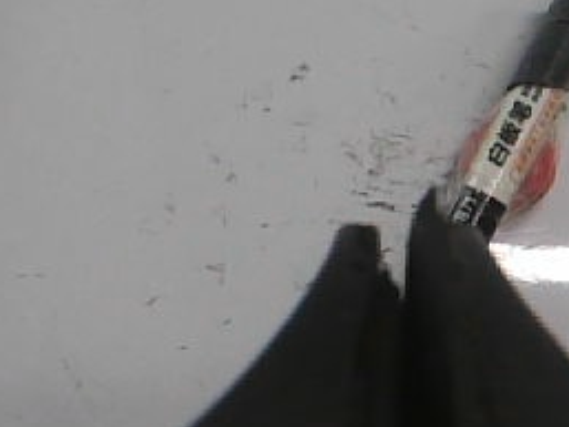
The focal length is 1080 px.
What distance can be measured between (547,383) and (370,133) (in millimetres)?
261

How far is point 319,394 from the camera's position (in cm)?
8.6

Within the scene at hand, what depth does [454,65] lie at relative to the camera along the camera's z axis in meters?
0.35

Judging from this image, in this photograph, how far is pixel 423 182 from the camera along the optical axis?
343 mm

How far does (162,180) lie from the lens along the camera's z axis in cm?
35.2

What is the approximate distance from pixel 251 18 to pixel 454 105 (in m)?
0.07

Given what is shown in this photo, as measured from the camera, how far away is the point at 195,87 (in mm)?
354

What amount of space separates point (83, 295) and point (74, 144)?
0.154 feet

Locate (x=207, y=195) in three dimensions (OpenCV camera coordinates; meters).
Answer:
(-0.024, -0.006, 0.350)

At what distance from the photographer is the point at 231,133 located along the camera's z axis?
1.151ft

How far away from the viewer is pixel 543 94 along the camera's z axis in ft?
1.04

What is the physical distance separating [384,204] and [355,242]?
0.23m

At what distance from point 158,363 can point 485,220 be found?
0.357 feet

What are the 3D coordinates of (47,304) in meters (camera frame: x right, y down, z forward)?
(-0.071, 0.026, 0.352)

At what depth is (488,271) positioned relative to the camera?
109 millimetres

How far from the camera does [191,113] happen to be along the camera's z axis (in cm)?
35.3

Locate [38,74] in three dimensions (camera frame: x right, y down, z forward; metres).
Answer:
(-0.079, -0.045, 0.360)

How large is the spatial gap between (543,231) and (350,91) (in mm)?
76
